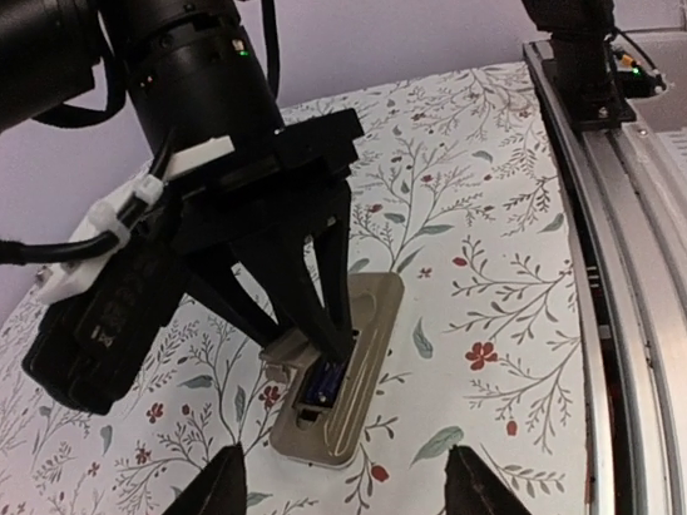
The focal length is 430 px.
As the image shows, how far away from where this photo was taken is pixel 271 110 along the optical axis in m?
0.16

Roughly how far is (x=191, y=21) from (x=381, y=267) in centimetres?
21.8

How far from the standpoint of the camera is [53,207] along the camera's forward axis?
24.14 inches

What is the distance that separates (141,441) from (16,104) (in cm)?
23.5

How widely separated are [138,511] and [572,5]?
531mm

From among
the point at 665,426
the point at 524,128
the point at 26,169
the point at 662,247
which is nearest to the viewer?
the point at 665,426

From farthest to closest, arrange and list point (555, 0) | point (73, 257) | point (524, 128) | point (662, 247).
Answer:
point (524, 128) > point (555, 0) > point (662, 247) > point (73, 257)

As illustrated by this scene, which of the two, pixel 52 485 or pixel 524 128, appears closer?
pixel 52 485

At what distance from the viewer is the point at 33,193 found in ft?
1.89

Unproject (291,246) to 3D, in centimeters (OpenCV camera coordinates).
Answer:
(-1.9, -0.4, 15.4)

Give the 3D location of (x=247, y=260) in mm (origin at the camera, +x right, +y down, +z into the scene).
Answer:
(-34, 1, 151)

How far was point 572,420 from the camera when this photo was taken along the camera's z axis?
180mm

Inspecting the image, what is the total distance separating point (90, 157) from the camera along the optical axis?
68.8cm

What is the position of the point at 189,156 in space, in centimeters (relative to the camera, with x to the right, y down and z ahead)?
(-4.7, -3.1, 12.3)

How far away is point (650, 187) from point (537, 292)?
13.9 cm

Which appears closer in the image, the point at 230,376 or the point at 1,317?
the point at 230,376

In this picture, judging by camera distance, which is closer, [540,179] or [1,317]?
[540,179]

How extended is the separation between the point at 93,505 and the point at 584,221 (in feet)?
1.35

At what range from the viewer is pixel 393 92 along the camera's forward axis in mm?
580

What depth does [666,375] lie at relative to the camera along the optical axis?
0.563ft

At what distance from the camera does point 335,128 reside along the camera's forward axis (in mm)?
152

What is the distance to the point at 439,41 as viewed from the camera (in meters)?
0.61

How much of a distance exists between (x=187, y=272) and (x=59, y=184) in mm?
682
